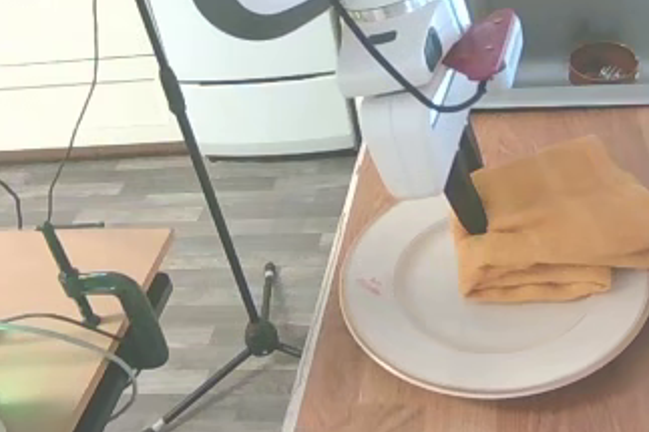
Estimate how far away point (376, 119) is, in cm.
52.4
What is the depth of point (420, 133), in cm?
51.7
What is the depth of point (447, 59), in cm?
57.4
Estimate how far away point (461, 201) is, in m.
0.642
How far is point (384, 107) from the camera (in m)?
0.522
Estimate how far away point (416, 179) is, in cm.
53.3
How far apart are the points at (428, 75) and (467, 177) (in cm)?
13.7
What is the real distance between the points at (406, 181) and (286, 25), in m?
0.133
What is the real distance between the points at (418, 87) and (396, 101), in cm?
1.7
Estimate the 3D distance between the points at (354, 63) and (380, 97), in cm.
2.9
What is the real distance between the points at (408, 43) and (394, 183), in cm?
9.8
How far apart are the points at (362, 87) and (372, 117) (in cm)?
2.2
